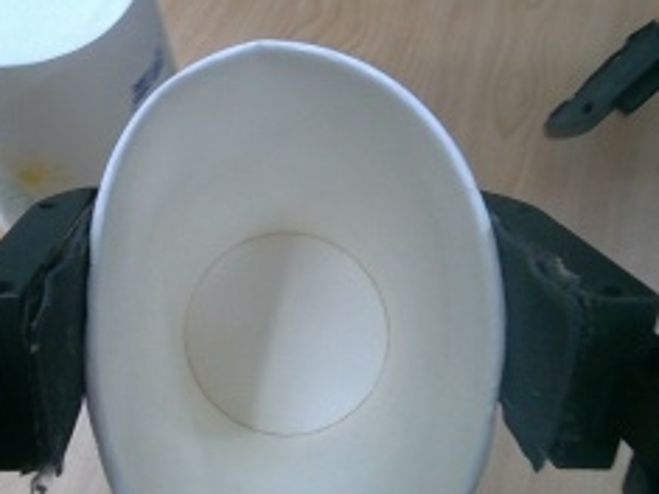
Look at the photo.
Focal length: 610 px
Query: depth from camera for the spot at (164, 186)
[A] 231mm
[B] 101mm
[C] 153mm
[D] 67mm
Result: B
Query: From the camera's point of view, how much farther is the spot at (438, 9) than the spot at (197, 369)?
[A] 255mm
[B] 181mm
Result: A
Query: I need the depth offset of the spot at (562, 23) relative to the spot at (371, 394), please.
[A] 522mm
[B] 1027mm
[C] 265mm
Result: C
